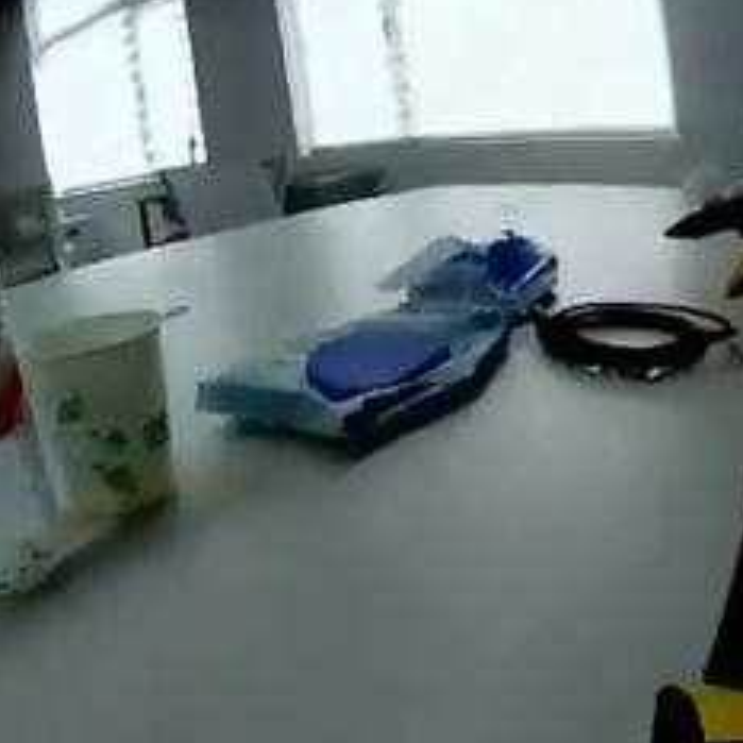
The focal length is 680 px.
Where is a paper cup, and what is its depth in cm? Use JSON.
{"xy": [94, 368], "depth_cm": 27.4}
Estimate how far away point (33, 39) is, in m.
4.407
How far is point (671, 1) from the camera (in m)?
1.807
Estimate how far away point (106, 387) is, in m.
0.279
